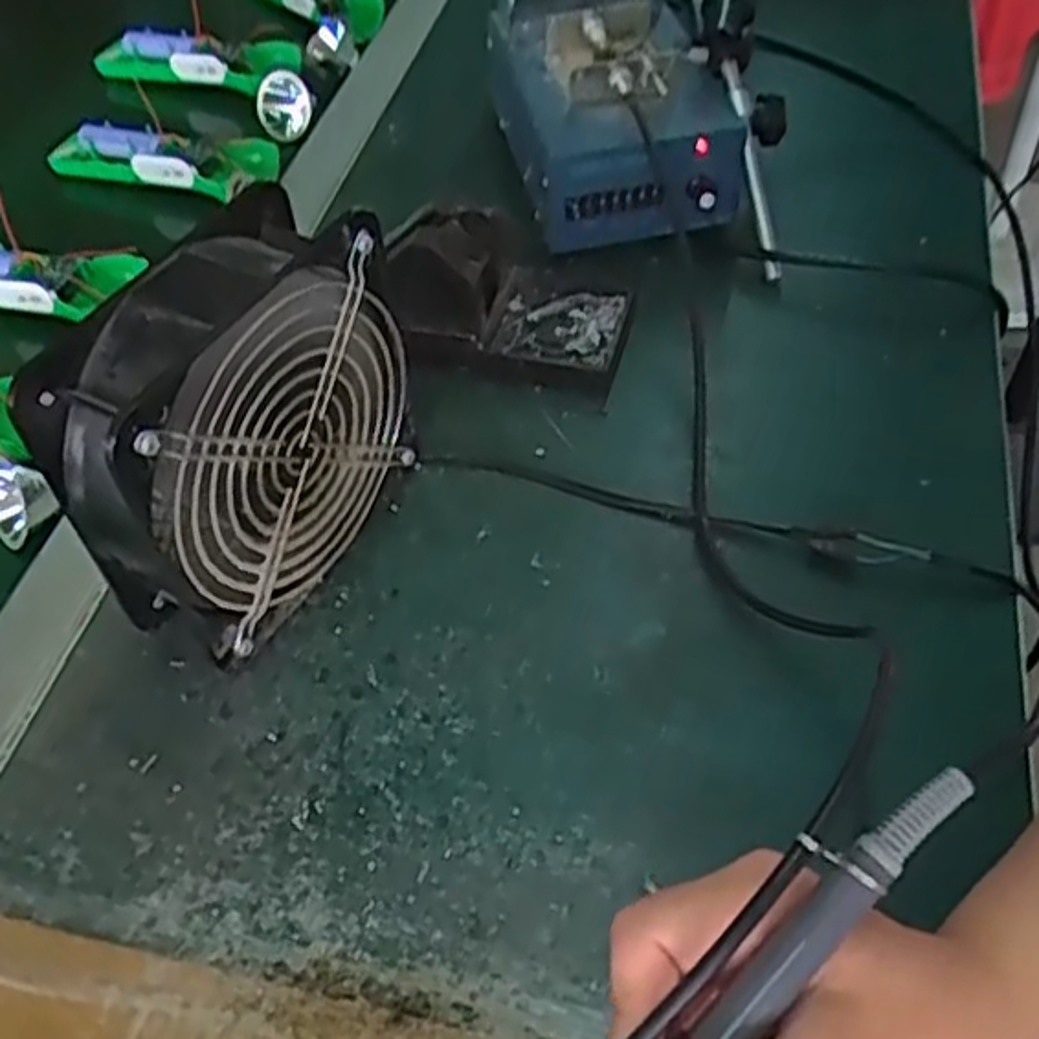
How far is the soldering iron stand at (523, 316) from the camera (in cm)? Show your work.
Endpoints: (385, 267), (629, 325)
Real size ≈ 12.4 cm
Size in pixels = √((629 − 385)² + (325 − 267)²) = 251 px
Focal length ≈ 1070 px
Distance = focal length × real size / size in pixels = 1070 × 12.4 / 251 = 52.9 cm
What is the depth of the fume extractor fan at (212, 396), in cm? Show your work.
Endpoints: (50, 495), (379, 234)
Real size ≈ 16.8 cm
Size in pixels = √((379 − 50)² + (495 − 234)²) = 420 px
Distance = focal length × real size / size in pixels = 1070 × 16.8 / 420 = 42.8 cm
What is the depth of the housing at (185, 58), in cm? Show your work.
Endpoints: (97, 53), (300, 71)
Real size ≈ 12.5 cm
Size in pixels = √((300 − 97)² + (71 − 53)²) = 204 px
Distance = focal length × real size / size in pixels = 1070 × 12.5 / 204 = 65.6 cm
